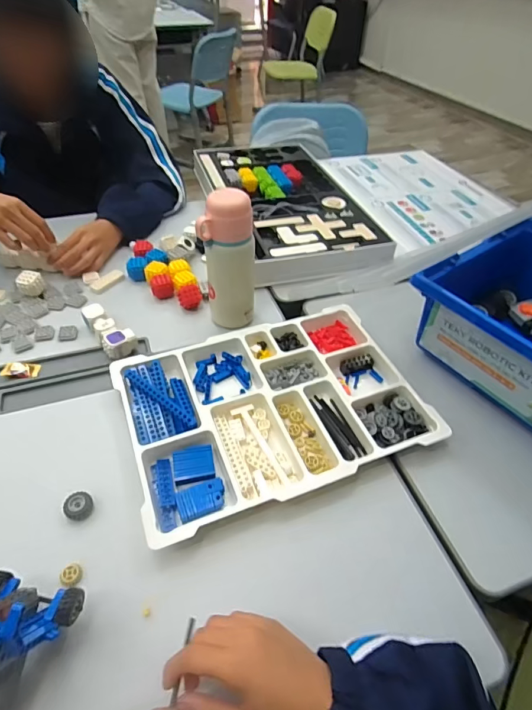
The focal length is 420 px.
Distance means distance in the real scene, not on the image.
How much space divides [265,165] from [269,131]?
0.666 feet

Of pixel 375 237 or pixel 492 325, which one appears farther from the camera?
pixel 375 237

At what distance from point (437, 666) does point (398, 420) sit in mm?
269

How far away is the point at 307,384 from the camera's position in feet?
1.86

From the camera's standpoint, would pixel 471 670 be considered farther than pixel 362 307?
No

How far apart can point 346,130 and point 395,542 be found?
1.26 m

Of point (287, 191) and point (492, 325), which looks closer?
point (492, 325)

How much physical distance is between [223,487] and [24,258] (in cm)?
57.9

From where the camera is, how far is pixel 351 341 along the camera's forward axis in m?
0.65

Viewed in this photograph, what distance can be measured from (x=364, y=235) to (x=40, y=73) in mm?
722

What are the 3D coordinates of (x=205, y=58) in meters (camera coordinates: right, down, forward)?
(-0.294, -1.435, 2.044)

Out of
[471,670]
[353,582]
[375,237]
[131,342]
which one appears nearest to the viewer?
[471,670]

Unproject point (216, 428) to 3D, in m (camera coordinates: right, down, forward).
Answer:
(-0.062, 0.091, 0.524)

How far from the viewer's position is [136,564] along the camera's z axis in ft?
1.41

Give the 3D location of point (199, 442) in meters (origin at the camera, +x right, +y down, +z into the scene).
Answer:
(-0.081, 0.106, 0.512)

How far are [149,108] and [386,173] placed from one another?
148.6 cm

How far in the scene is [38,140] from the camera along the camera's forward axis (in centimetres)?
90.1

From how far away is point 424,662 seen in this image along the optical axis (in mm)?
347

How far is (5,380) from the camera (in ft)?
1.96

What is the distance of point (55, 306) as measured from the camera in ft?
2.30

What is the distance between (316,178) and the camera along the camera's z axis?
1.02 m

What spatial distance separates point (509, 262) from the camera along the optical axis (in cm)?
72.8

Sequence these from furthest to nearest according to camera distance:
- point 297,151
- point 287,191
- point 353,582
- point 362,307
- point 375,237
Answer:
1. point 297,151
2. point 287,191
3. point 375,237
4. point 362,307
5. point 353,582
